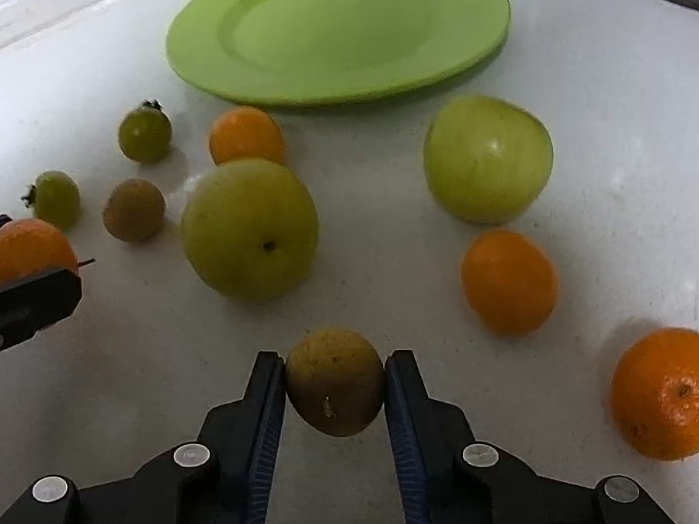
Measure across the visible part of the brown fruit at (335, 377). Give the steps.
Physical size ≈ 2.7 cm
Opposite edges: (335, 327), (335, 435)
Size in pixels = 435 - 327 = 108 px
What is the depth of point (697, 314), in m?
0.15
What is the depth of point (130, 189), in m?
0.19
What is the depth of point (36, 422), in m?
0.15
